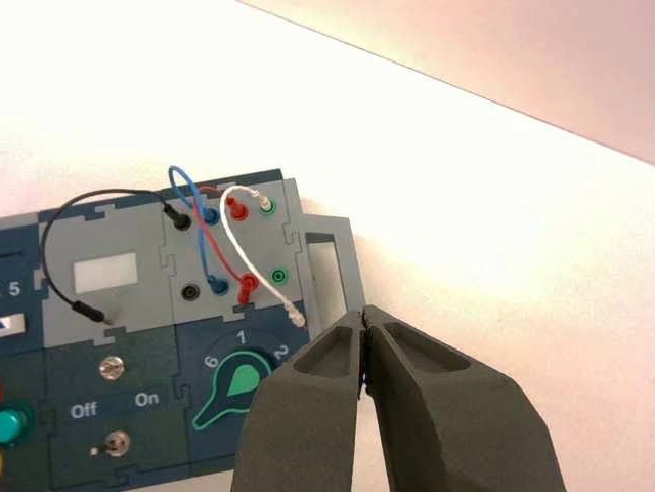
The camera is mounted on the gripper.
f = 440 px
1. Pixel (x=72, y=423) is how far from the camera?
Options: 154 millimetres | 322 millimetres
322 millimetres
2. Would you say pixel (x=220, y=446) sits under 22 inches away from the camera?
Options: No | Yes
Yes
